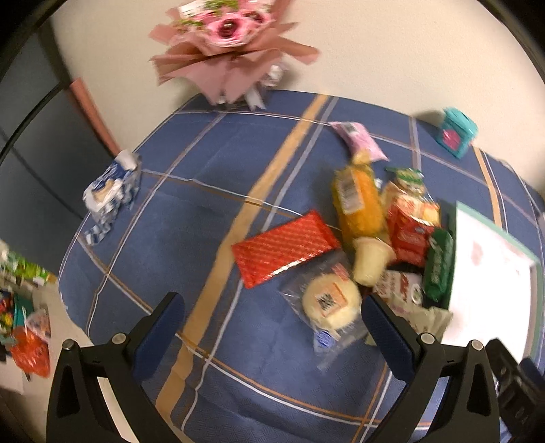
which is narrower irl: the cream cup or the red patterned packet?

cream cup

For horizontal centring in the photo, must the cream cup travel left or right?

left

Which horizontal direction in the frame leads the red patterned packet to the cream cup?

right

